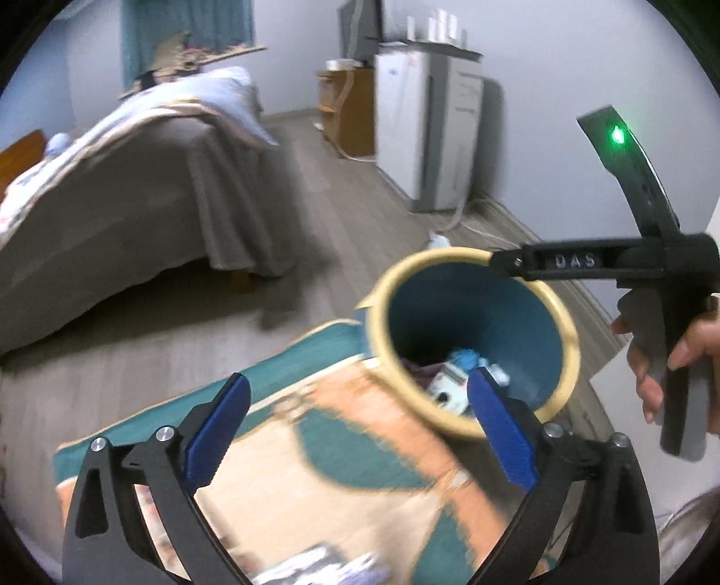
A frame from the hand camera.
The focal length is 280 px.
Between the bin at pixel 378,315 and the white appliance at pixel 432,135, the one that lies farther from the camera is the white appliance.
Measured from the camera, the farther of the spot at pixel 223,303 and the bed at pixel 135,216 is the spot at pixel 223,303.
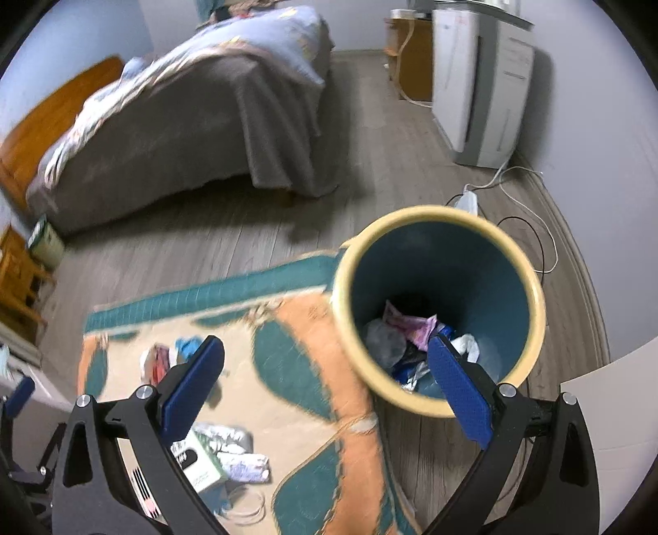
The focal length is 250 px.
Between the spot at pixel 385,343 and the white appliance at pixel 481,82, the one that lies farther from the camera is the white appliance at pixel 481,82.
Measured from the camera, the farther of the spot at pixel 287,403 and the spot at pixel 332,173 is the spot at pixel 332,173.
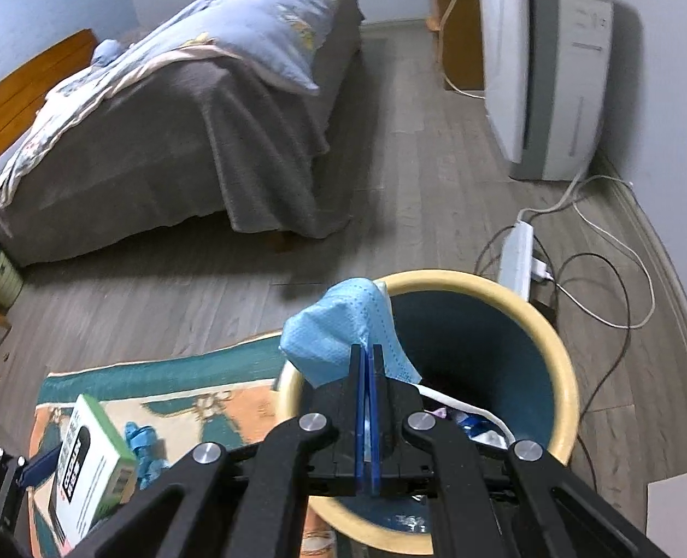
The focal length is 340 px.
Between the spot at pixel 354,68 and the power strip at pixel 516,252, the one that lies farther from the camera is the spot at pixel 354,68.
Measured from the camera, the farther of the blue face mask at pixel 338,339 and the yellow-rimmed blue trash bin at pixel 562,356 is the yellow-rimmed blue trash bin.
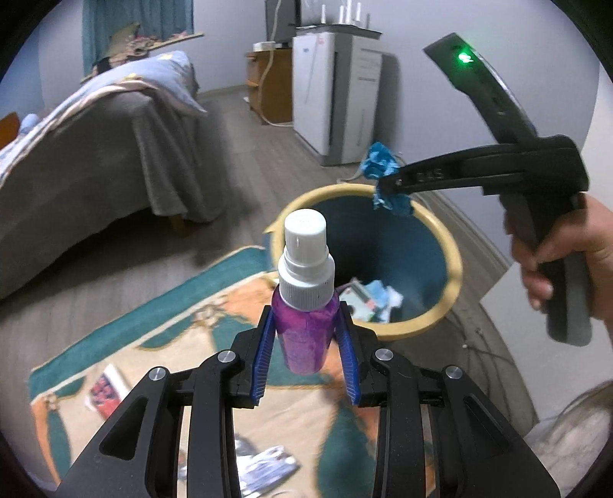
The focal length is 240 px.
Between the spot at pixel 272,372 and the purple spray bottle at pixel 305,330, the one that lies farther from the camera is the spot at pixel 272,372.
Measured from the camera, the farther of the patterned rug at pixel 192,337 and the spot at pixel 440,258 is the spot at pixel 440,258.
